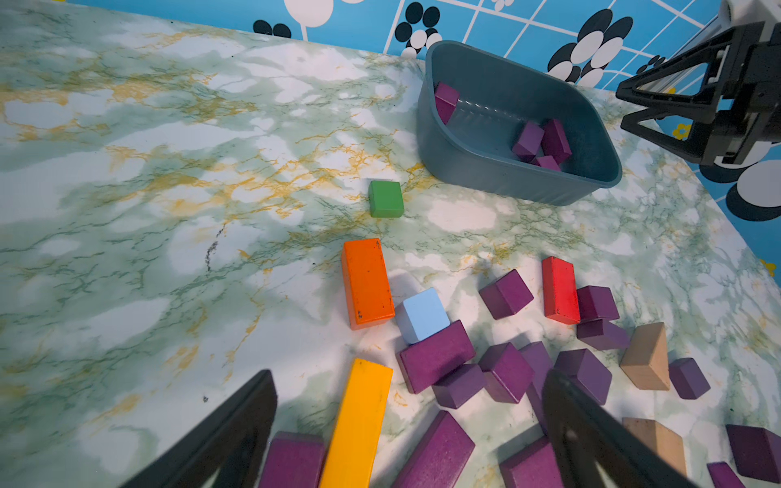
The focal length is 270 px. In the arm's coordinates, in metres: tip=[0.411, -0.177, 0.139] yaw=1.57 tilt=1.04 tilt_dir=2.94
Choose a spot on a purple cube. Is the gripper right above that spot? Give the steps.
Purple cube: pixel (505, 295)
Going straight down, the gripper lands at: (352, 393)
Gap right in the image ≈ 0.125 m
Gap up in the image ≈ 0.070 m
Image right, in the arm's axes = (cos(yaw), sin(yaw)) = (cos(1.57), sin(1.57)) = (0.001, 1.000)
Image up, in the arm's axes = (-sin(yaw), cos(yaw)) = (-1.000, 0.001)
Move = gap right * image right + gap up * image up = 0.125 * (0.001, 1.000) + 0.070 * (-1.000, 0.001) = (-0.070, 0.125) m
New position = tip + move = (0.411, -0.177) + (-0.070, 0.125) = (0.341, -0.052) m
Length of the move = sqrt((-0.070)^2 + 0.125^2) = 0.143 m
Lined up (within 0.02 m)? 0.143 >= 0.02, so no
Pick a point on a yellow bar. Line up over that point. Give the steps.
Yellow bar: pixel (362, 412)
Going straight down, the gripper lands at: (352, 393)
Gap right in the image ≈ 0.008 m
Gap up in the image ≈ -0.010 m
Image right, in the arm's axes = (cos(yaw), sin(yaw)) = (cos(1.57), sin(1.57)) = (0.001, 1.000)
Image up, in the arm's axes = (-sin(yaw), cos(yaw)) = (-1.000, 0.001)
Move = gap right * image right + gap up * image up = 0.008 * (0.001, 1.000) + (-0.010) * (-1.000, 0.001) = (0.010, 0.008) m
New position = tip + move = (0.411, -0.177) + (0.010, 0.008) = (0.421, -0.169) m
Length of the move = sqrt(0.010^2 + 0.008^2) = 0.013 m
Lined up to begin with (within 0.02 m)? 0.013 < 0.02, so yes
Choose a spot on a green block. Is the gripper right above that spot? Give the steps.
Green block: pixel (386, 200)
Going straight down, the gripper lands at: (352, 393)
Gap right in the image ≈ 0.018 m
Gap up in the image ≈ 0.150 m
Image right, in the arm's axes = (cos(yaw), sin(yaw)) = (cos(1.57), sin(1.57)) = (0.001, 1.000)
Image up, in the arm's axes = (-sin(yaw), cos(yaw)) = (-1.000, 0.001)
Move = gap right * image right + gap up * image up = 0.018 * (0.001, 1.000) + 0.150 * (-1.000, 0.001) = (-0.150, 0.018) m
New position = tip + move = (0.411, -0.177) + (-0.150, 0.018) = (0.261, -0.159) m
Length of the move = sqrt((-0.150)^2 + 0.018^2) = 0.151 m
Lined up (within 0.02 m)? 0.151 >= 0.02, so no
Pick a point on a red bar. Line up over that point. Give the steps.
Red bar: pixel (559, 290)
Going straight down, the gripper lands at: (352, 393)
Gap right in the image ≈ 0.204 m
Gap up in the image ≈ 0.087 m
Image right, in the arm's axes = (cos(yaw), sin(yaw)) = (cos(1.57), sin(1.57)) = (0.001, 1.000)
Image up, in the arm's axes = (-sin(yaw), cos(yaw)) = (-1.000, 0.001)
Move = gap right * image right + gap up * image up = 0.204 * (0.001, 1.000) + 0.087 * (-1.000, 0.001) = (-0.087, 0.204) m
New position = tip + move = (0.411, -0.177) + (-0.087, 0.204) = (0.324, 0.027) m
Length of the move = sqrt((-0.087)^2 + 0.204^2) = 0.222 m
Lined up to begin with (within 0.02 m)? 0.222 >= 0.02, so no
